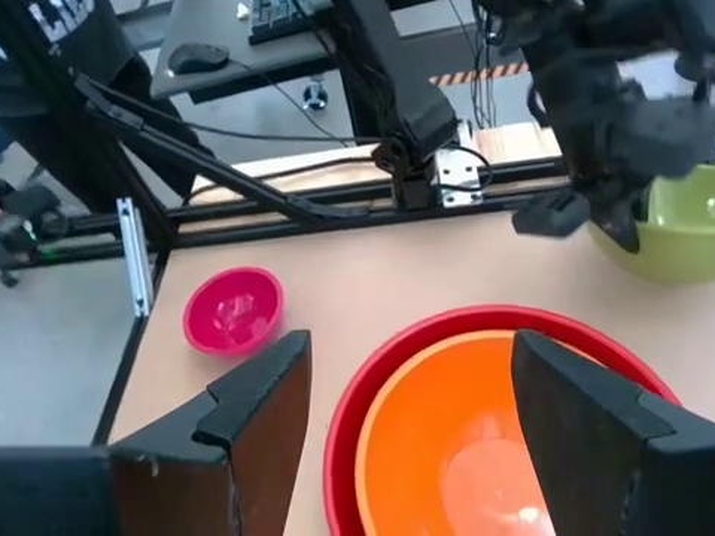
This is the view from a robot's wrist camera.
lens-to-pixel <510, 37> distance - 37.0 centimeters
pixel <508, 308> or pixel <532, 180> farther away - Pixel <532, 180>
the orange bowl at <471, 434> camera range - 43.9 centimeters
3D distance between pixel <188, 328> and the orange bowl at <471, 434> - 32.9 centimeters
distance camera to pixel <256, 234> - 70.2 centimeters
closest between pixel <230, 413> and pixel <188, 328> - Pixel <230, 413>
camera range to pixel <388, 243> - 65.4 centimeters
